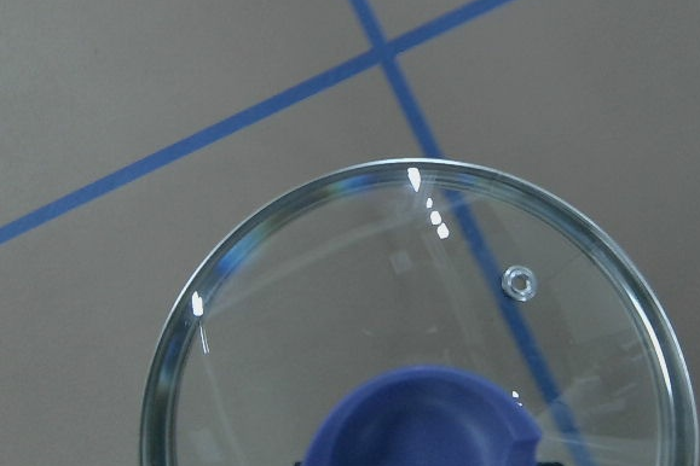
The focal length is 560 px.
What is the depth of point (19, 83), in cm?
36.9
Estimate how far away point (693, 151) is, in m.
0.319
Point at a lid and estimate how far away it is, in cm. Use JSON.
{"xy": [391, 266], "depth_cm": 32.5}
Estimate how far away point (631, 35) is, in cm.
32.6
